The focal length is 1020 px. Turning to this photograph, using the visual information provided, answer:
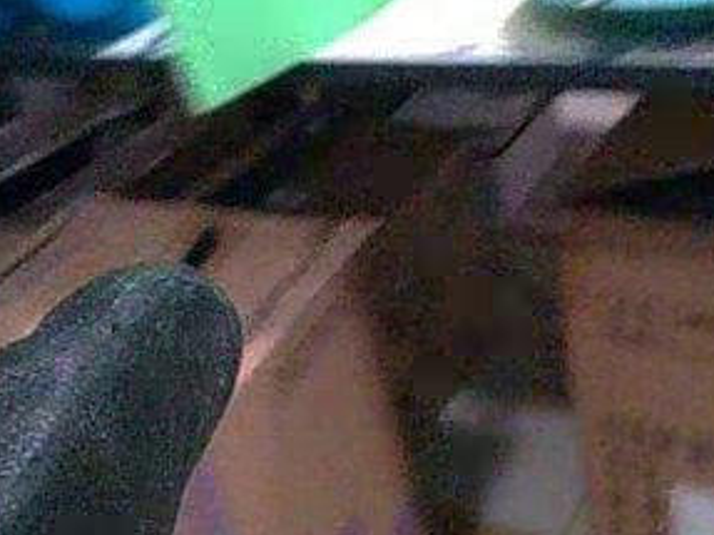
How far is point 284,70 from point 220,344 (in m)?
0.537

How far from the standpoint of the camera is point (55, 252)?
0.837m

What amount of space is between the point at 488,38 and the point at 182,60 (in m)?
0.175

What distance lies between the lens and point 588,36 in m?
0.546

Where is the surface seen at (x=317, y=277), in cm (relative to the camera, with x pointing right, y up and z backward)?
(-2.7, -0.7, -72.3)

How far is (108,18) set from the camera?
2.283 ft

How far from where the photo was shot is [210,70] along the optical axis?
1.856 feet

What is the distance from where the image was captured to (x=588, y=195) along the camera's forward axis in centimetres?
74.6

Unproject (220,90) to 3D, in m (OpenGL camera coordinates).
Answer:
(-0.076, 0.099, -0.576)

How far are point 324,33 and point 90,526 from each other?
0.590m

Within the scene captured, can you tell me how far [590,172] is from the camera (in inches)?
29.63

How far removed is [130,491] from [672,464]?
0.818m

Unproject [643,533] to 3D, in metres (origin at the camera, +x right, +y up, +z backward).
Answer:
(0.258, -0.241, -0.896)

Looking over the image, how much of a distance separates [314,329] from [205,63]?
0.220 metres

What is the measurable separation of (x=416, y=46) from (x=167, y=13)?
148 mm

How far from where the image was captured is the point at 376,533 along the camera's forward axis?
813mm

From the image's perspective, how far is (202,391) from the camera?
97 millimetres

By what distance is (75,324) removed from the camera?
8.4 centimetres
